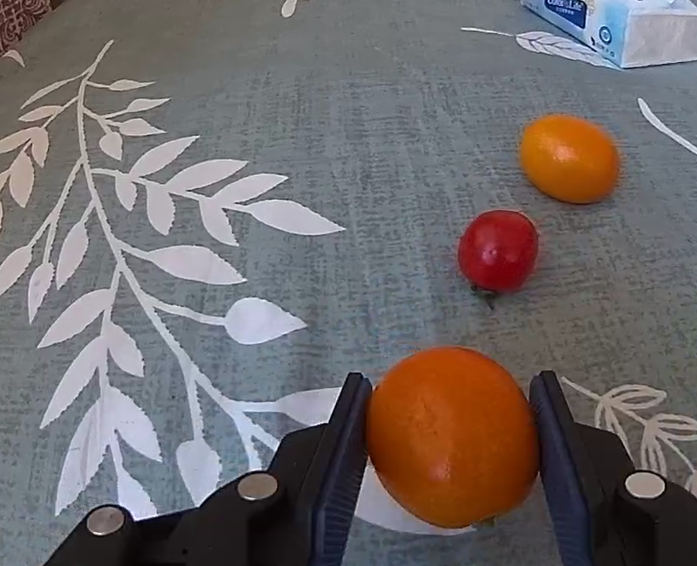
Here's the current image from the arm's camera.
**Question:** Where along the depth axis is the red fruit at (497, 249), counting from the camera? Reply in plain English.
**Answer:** The depth of the red fruit at (497, 249) is 167 millimeters.

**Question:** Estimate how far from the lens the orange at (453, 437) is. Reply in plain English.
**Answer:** The distance from the camera to the orange at (453, 437) is 99 millimeters.

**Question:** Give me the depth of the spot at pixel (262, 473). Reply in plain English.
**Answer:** The distance between the camera and the spot at pixel (262, 473) comes out to 84 millimeters.

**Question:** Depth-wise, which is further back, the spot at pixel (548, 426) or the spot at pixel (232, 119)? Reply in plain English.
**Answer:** Of the two, the spot at pixel (548, 426) and the spot at pixel (232, 119), the farther is the spot at pixel (232, 119).

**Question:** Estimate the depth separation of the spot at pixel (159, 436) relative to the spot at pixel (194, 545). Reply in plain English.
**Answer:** Measured from the camera, the spot at pixel (159, 436) sits behind the spot at pixel (194, 545) by 85 millimeters.

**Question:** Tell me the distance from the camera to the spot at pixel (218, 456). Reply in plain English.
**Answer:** The estimated depth of the spot at pixel (218, 456) from the camera is 150 millimeters.

